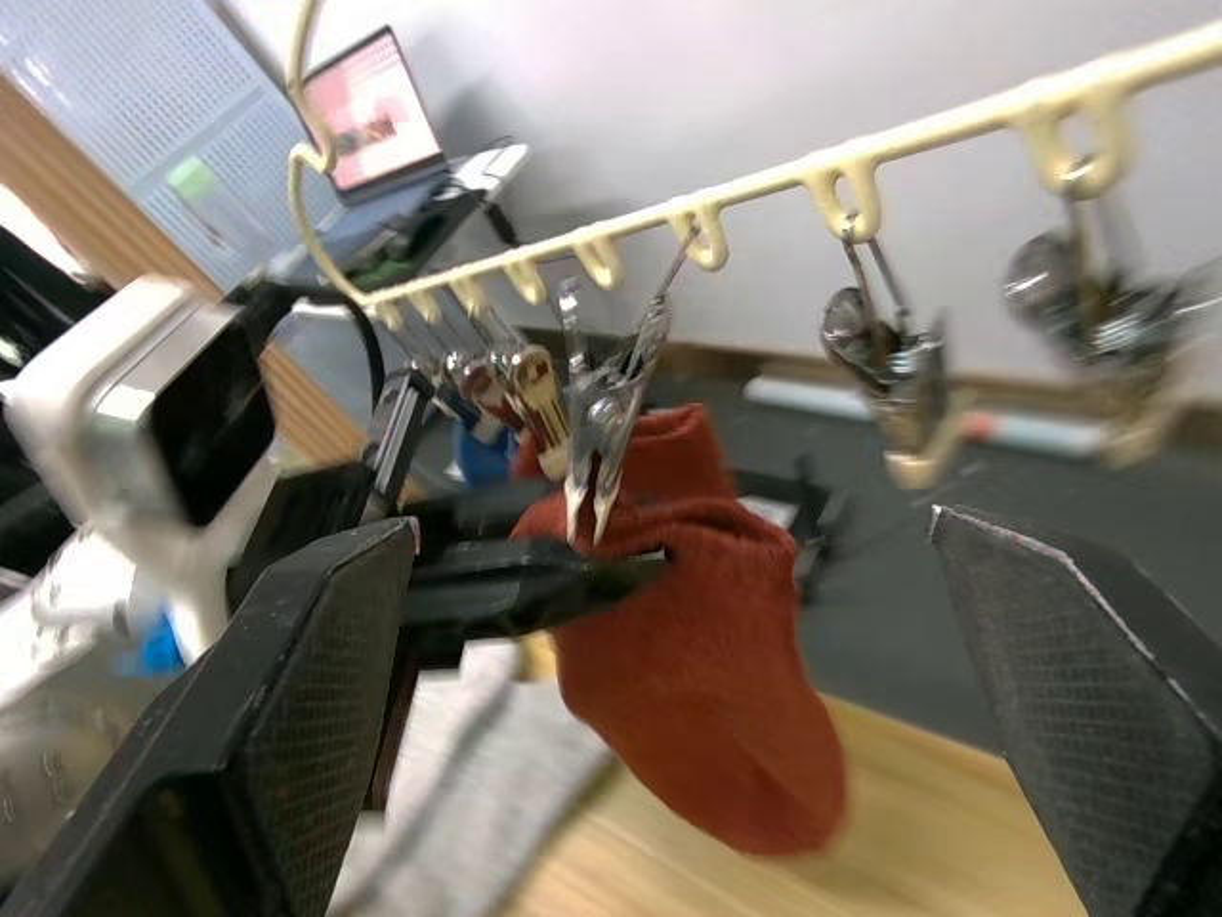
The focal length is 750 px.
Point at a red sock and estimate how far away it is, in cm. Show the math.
Location: (684, 677)
Opposite edges: (559, 671), (794, 618)
Size in pixels = √((794 - 559)² + (671 - 618)²) = 241 px
Physical size ≈ 6.7 cm
Distance = focal length × physical size / size in pixels = 750 × 6.7 / 241 = 20.9 cm
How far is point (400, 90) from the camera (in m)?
1.287
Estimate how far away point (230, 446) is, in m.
0.173
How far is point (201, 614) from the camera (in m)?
0.185
